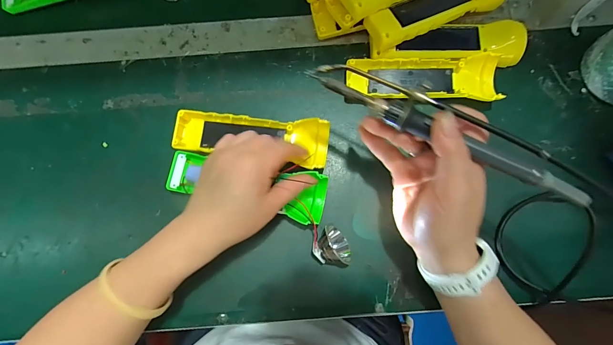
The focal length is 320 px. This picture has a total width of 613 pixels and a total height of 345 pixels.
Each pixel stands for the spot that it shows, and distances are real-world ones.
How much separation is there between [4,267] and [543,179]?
50.3 cm

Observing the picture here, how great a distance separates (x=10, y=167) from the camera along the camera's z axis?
1.128ft

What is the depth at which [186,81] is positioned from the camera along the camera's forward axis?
0.36m

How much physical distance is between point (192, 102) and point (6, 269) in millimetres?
261

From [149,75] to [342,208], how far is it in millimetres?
268

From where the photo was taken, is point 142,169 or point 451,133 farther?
point 142,169

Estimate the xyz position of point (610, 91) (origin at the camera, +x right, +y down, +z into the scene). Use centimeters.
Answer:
(32.5, -8.7, 33.8)

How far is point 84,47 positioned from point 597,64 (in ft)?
1.88

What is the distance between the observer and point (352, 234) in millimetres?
337

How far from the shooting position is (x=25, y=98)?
0.36 metres

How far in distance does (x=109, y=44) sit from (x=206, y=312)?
325 millimetres

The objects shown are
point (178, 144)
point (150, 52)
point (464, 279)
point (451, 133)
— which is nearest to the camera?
point (451, 133)

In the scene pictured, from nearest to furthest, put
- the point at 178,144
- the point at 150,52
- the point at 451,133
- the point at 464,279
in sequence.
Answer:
the point at 451,133 < the point at 464,279 < the point at 178,144 < the point at 150,52

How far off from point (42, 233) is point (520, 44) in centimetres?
55.5

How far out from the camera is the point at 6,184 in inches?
13.46

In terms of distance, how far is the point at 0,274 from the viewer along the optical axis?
33.1cm

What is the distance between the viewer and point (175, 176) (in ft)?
1.10

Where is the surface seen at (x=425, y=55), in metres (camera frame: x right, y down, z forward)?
(0.130, -0.128, 0.345)

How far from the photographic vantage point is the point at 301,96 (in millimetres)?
360

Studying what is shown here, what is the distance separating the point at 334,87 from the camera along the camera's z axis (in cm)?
25.0

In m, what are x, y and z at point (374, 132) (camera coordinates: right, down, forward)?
(0.056, -0.033, 0.260)

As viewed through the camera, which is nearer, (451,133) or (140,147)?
(451,133)
